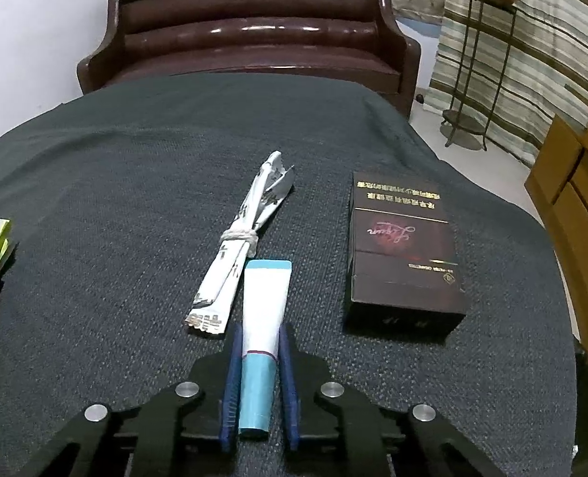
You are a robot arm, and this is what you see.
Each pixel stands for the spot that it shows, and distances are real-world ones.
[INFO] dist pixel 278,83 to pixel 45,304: 38.3 centimeters
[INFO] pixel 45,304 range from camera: 12.4 centimeters
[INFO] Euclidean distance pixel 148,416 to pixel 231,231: 10.3 centimeters
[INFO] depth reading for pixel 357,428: 6.0 centimeters
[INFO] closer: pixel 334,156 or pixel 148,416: pixel 148,416
